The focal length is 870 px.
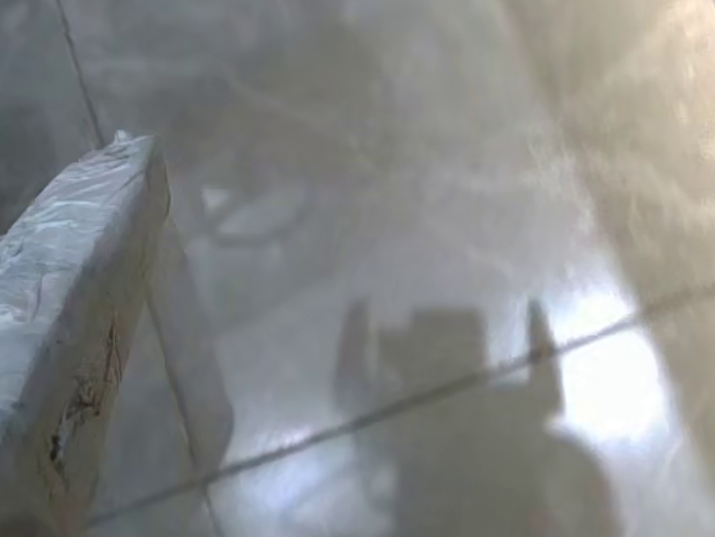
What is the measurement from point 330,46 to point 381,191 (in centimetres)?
10.9

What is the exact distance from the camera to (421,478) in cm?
60.2

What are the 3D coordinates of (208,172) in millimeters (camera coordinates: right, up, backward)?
(-105, 70, -635)

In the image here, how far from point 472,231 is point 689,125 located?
0.542 ft

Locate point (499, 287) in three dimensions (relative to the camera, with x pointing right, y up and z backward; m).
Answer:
(0.099, -0.013, -0.599)

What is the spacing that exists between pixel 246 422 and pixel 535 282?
0.227 metres

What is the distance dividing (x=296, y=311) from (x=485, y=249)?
0.457ft

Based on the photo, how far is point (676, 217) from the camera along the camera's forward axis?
575 mm

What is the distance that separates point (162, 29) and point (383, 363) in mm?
288

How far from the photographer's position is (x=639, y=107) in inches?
22.79

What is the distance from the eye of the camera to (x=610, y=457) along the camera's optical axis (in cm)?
57.7

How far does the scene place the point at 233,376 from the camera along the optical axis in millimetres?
631

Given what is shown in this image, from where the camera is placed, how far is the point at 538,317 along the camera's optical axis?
0.597 meters

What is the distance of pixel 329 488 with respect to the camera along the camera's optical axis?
2.008 ft

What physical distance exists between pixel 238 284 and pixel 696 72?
13.82 inches

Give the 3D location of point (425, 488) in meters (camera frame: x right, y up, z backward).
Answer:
(0.047, -0.149, -0.601)

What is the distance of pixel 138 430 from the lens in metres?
0.641

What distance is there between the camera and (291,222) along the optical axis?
0.623m
